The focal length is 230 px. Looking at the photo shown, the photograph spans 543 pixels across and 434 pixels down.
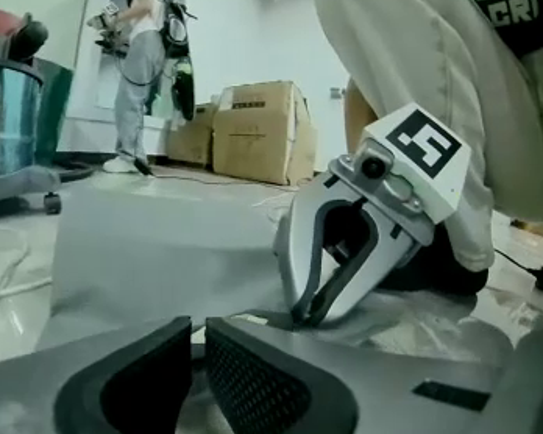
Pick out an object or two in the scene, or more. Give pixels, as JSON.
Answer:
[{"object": "bag", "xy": [145, 250]}]

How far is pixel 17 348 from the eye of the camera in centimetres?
10.6

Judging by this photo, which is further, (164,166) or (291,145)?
(164,166)

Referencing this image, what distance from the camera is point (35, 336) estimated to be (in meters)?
0.125

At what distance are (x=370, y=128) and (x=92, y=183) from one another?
3.183ft

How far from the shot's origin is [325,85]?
2797 mm

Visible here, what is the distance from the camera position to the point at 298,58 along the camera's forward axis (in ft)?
9.325

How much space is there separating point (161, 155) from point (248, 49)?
1.938m

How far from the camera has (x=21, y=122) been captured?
286 millimetres

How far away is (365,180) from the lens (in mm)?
193

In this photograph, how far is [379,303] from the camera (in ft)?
1.096

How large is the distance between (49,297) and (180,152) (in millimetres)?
1887

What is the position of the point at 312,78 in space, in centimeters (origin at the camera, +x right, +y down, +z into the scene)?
(60.1, -173.2, 283.6)

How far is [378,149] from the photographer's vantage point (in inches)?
7.28

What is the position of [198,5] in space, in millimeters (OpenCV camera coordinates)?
(-586, -2151, 1811)

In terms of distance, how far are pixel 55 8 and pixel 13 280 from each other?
2.086m

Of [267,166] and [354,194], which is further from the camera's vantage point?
[267,166]

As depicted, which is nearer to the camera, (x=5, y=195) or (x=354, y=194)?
(x=354, y=194)
